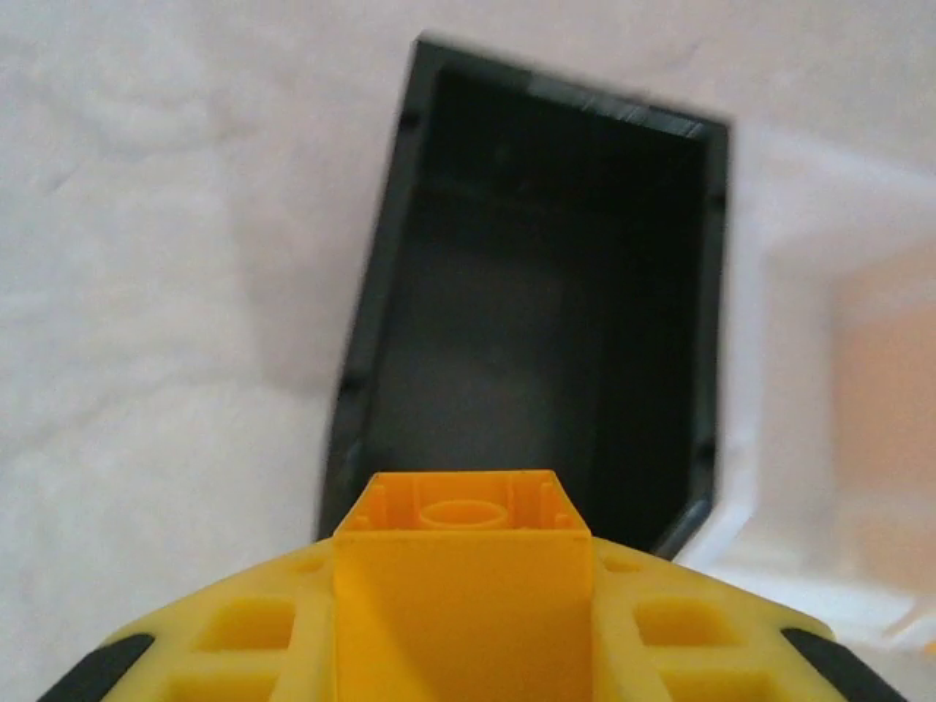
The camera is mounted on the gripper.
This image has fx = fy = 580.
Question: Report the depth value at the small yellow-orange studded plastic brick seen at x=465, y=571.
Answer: 6.5 centimetres

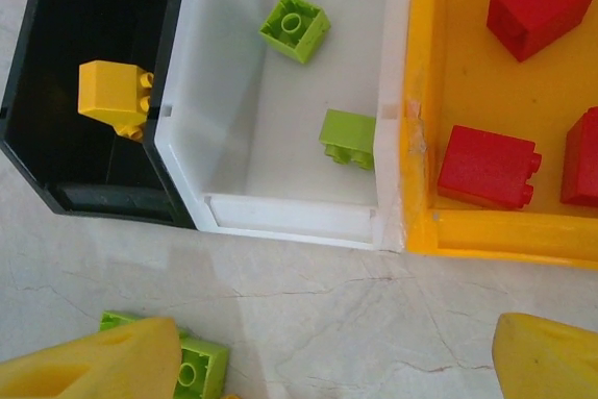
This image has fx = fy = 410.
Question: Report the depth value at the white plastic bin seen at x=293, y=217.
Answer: 21.4 centimetres

